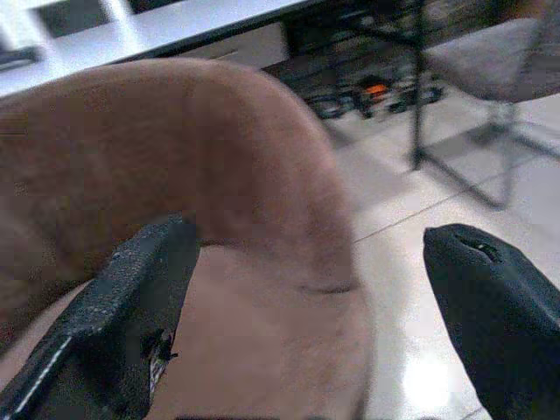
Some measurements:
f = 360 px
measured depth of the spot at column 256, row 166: 54.3 centimeters
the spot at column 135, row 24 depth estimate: 100.3 centimeters
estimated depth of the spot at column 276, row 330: 57.4 centimeters
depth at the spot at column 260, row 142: 54.1 centimeters
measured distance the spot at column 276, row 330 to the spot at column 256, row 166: 26.1 centimeters
